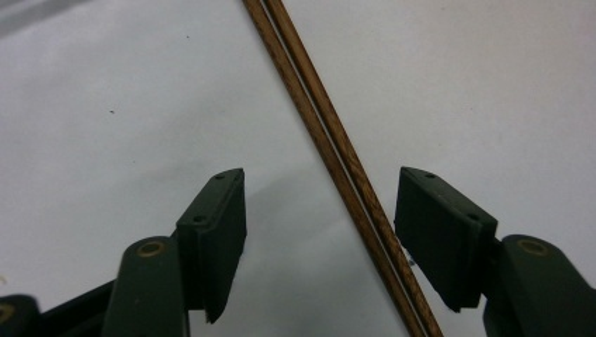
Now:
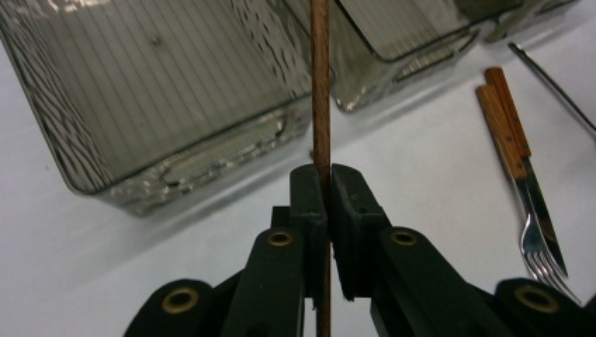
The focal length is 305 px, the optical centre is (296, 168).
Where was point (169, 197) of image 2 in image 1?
out of view
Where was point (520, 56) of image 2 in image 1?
out of view
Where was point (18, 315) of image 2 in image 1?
out of view
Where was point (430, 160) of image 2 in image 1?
out of view
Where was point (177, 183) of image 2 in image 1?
out of view
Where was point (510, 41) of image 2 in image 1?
out of view
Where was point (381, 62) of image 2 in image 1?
out of view
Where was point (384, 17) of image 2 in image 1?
out of view
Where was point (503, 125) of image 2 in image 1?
out of view
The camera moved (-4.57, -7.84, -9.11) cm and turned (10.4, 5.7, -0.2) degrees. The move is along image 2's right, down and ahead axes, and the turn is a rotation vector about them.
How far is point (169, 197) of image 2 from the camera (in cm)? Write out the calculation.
Same point in image 1: out of view, so can't triangulate
Estimated depth: about 20.6 cm
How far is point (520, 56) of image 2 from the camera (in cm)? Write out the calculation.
Same point in image 1: out of view, so can't triangulate
Estimated depth: about 33.0 cm
